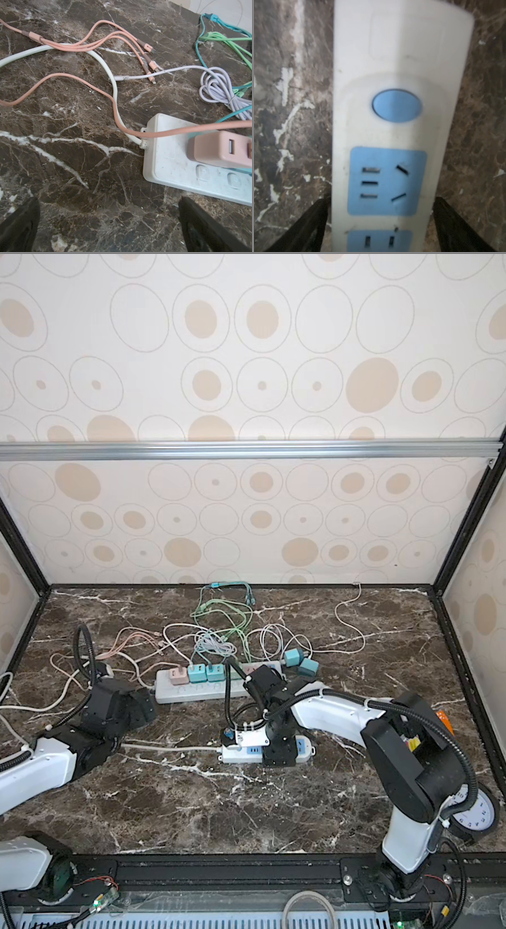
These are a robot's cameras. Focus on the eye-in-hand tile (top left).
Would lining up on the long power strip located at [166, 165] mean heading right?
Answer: yes
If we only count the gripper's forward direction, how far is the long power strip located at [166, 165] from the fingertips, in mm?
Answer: 59
